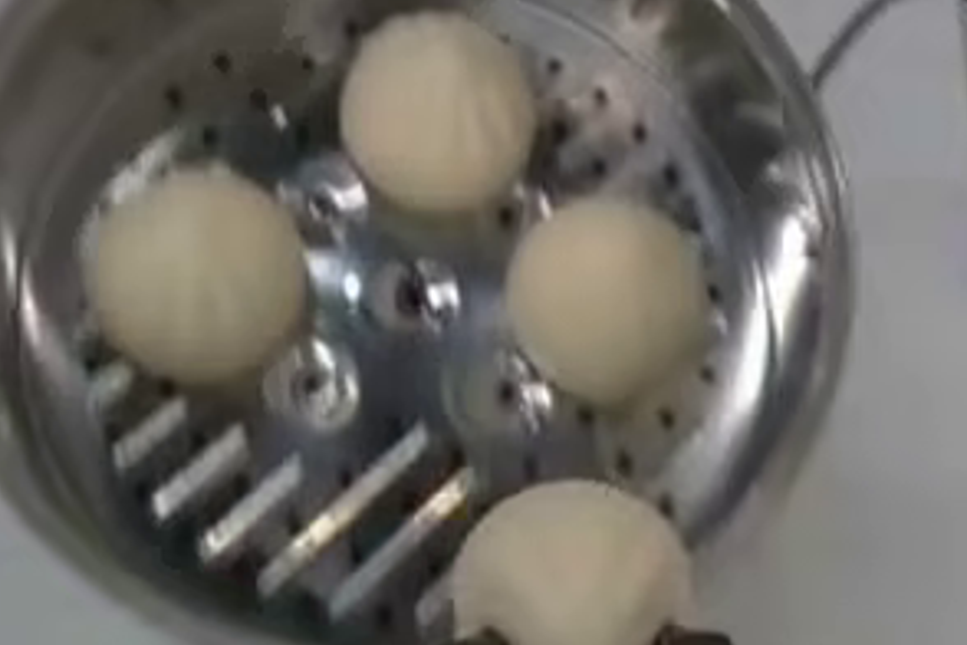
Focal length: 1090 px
Could you tell me the width of the smooth cream-white dome-shaped steamed baozi at 195,271? In inches, please. Roughly is fine.
The smooth cream-white dome-shaped steamed baozi at 195,271: about 3 inches.
How far from the camera would you say the smooth cream-white dome-shaped steamed baozi at 195,271 is? In inches, please. Roughly is fine.
Close to 14 inches.
